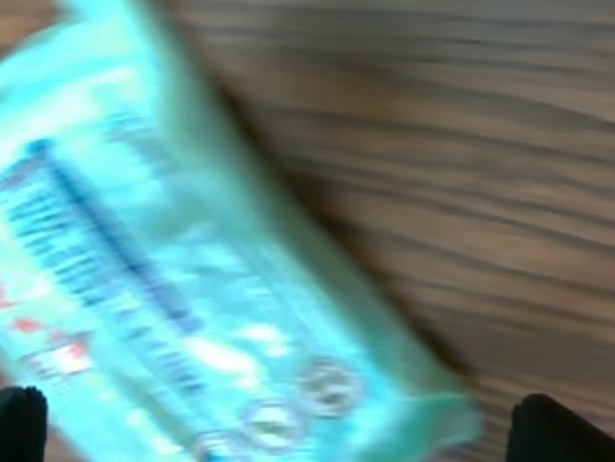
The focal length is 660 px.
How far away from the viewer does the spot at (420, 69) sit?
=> 13.8 cm
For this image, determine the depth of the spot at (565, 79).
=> 13.7 cm
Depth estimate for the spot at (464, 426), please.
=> 15.0 cm
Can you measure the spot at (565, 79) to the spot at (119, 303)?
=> 10.3 cm
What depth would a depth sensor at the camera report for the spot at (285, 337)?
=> 13.2 cm
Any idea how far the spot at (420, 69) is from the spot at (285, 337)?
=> 6.3 cm
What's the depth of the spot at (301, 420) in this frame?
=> 13.8 cm
